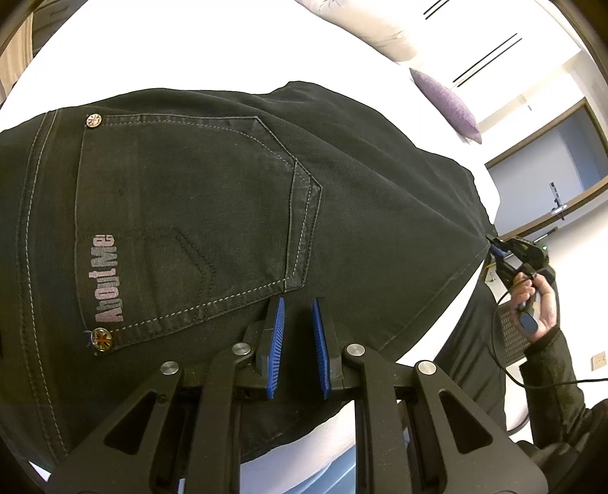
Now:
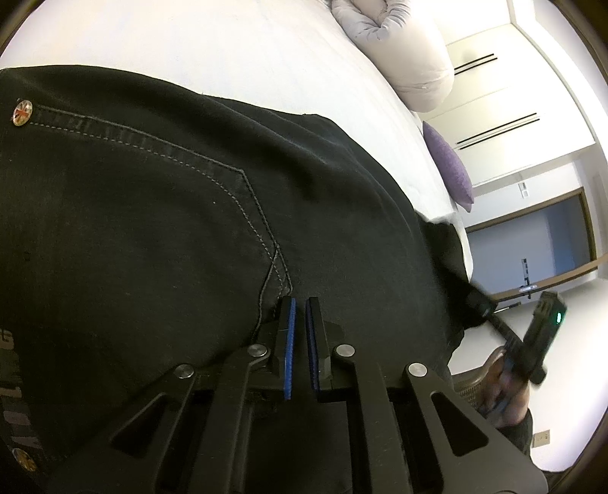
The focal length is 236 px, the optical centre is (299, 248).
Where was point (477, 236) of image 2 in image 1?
[499, 170]
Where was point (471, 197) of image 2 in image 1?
[476, 128]
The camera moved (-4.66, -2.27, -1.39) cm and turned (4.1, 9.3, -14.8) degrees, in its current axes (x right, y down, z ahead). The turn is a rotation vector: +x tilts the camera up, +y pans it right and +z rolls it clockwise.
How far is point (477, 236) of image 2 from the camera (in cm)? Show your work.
Same point in image 1: (499, 170)
Lens distortion: too large to triangulate
Depth ≈ 243.0 cm
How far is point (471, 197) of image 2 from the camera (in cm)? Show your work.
Same point in image 1: (476, 128)
Lens distortion: too large to triangulate
Depth ≈ 87.7 cm
